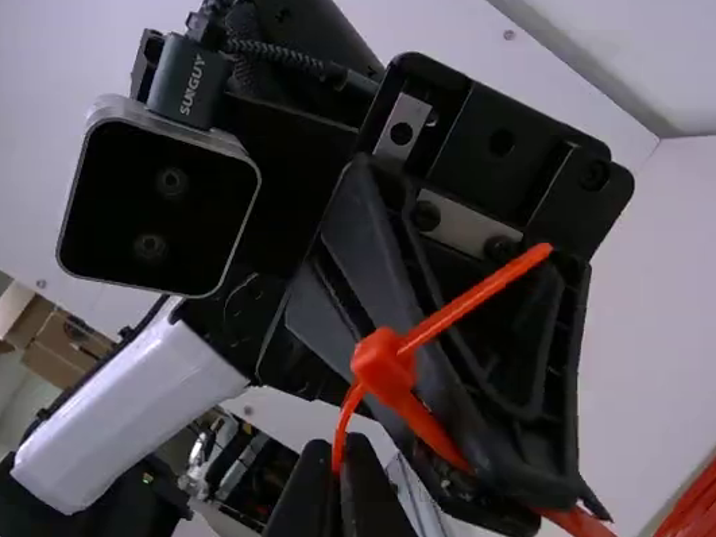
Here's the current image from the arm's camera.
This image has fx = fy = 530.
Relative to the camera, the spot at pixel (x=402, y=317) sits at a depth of 95 millimetres.
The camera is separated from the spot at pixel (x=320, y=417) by 893 millimetres.
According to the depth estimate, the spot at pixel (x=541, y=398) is 89 millimetres from the camera.
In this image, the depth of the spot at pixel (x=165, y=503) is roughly 385 millimetres.
